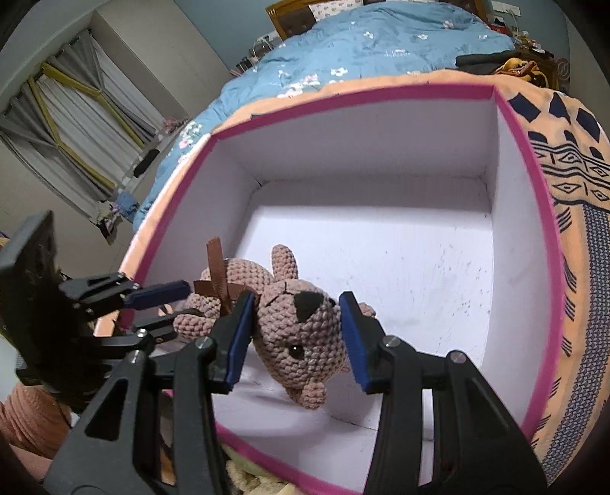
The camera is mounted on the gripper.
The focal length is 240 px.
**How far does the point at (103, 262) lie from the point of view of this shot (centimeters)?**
roughly 155.7 centimeters

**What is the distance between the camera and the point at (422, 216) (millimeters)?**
roughly 190 millimeters

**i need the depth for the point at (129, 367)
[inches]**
roughly 2.2 inches

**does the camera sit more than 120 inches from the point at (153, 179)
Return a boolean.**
false

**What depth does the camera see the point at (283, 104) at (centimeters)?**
roughly 46.4 centimeters

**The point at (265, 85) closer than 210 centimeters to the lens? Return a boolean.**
true

